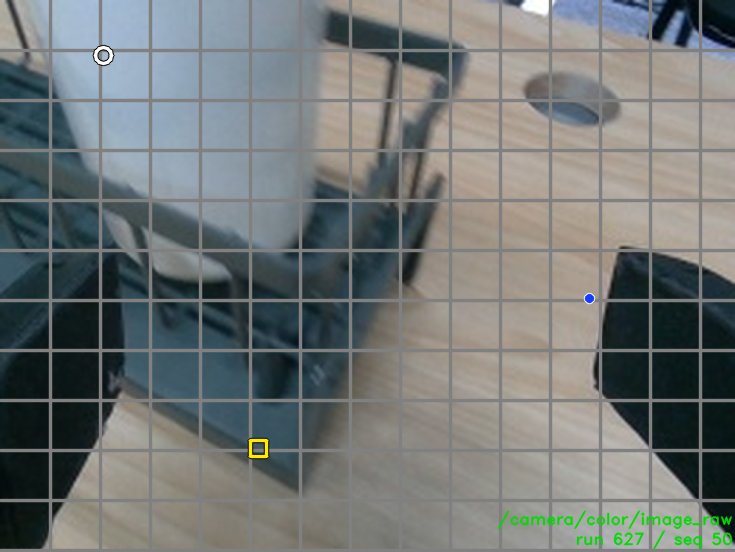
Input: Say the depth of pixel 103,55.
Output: Approx. 5 inches.
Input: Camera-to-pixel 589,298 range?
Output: Approx. 10 inches.
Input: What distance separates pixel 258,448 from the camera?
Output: Approx. 7 inches.
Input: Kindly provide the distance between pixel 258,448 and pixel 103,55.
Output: Approx. 5 inches.
